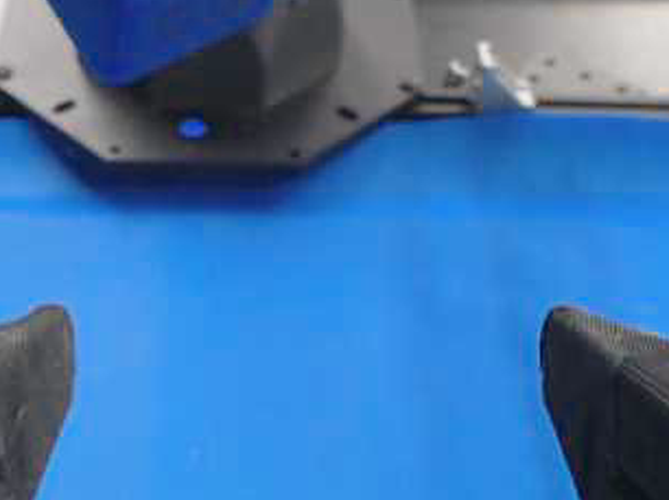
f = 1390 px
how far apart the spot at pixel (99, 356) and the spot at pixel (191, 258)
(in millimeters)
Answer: They're about 66 mm apart.
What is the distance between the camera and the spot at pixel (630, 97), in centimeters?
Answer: Roughly 67.3 cm.
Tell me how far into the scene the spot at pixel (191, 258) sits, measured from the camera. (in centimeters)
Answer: Maybe 58.4 cm.
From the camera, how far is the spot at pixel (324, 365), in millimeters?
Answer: Around 546 mm.
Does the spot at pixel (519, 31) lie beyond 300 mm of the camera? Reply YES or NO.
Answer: YES.
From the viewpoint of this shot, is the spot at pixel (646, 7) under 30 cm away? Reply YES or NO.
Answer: NO.
